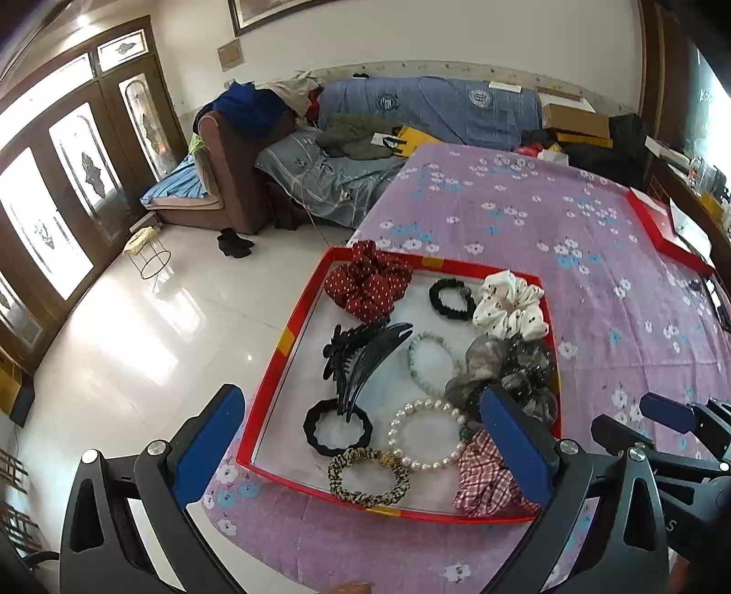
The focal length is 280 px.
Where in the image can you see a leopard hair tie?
(368, 475)

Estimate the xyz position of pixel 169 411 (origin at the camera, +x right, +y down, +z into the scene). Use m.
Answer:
(-0.948, 0.518, 1.058)

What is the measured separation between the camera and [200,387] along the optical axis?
3.721ft

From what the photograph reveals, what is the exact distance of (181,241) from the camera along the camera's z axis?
201.5 cm

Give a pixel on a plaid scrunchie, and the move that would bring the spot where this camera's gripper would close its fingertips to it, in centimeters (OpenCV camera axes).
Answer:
(486, 479), offset (8.8, 8.9, 2.8)

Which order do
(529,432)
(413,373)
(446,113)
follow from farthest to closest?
(446,113) > (413,373) > (529,432)

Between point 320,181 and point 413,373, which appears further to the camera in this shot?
point 320,181

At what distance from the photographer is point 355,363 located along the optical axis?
245 mm

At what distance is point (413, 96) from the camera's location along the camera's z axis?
4.351 ft

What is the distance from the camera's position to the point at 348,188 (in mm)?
1309

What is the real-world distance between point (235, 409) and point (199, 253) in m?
2.15

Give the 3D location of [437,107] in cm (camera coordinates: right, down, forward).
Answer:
(43.1, -115.7, 130.1)

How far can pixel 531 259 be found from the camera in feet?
1.14

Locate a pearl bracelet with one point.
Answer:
[427,433]

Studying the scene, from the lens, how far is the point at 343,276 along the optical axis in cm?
29.9

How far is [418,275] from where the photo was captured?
334 millimetres

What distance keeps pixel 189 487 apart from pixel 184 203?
7.582 ft

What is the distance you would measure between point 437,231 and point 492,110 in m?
1.39

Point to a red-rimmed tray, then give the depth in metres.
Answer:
[270,374], 0.241 metres

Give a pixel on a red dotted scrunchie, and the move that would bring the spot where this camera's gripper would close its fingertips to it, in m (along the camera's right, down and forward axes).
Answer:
(368, 285), offset (0.005, -0.056, 0.167)

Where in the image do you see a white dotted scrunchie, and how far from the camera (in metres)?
[511,303], 0.268 metres

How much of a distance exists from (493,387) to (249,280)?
1.63 metres

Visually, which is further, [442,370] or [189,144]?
[189,144]
